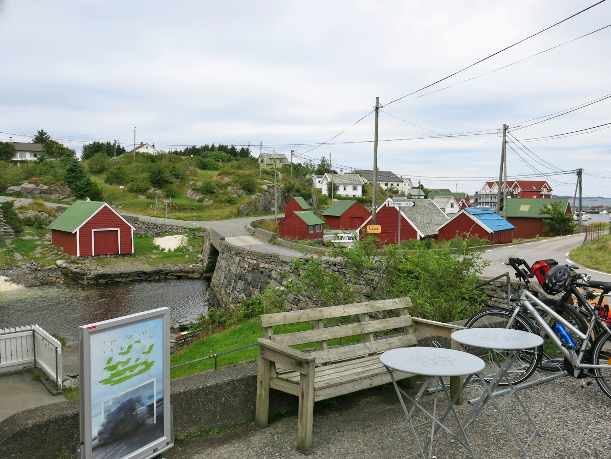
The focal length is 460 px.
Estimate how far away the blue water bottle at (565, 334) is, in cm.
473.4
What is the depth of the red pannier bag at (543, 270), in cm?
506.2
